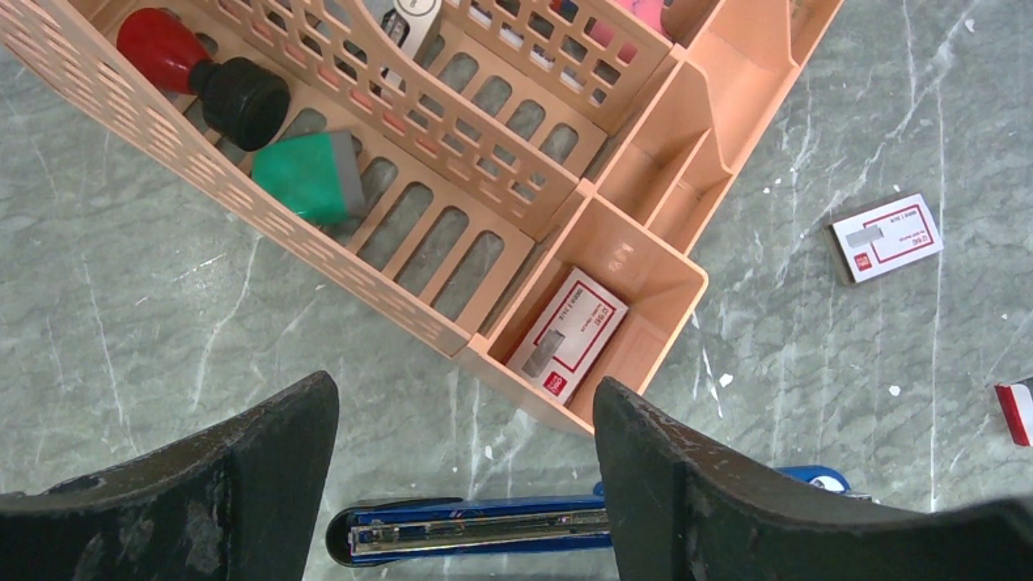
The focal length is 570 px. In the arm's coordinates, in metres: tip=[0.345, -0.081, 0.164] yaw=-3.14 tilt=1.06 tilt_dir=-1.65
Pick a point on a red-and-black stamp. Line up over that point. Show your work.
Red-and-black stamp: at (202, 72)
Where the gripper would land: (431, 399)
Offset right in the image: about -0.118 m
Offset up in the image: about 0.153 m
Image right, in the arm's axes = (cos(yaw), sin(yaw)) = (cos(-3.14), sin(-3.14)) = (-1.000, -0.002)
Image up, in the arm's axes = (-sin(yaw), cos(yaw)) = (0.002, -1.000)
Move = offset right * image right + offset up * image up = -0.118 * (-1.000, -0.002) + 0.153 * (0.002, -1.000) = (0.118, -0.153) m
New position = tip + move = (0.345, -0.081) + (0.118, -0.153) = (0.463, -0.234) m
Length of the move = sqrt(0.118^2 + (-0.153)^2) = 0.193 m
Lined up to begin with (within 0.02 m)? 0.193 >= 0.02, so no
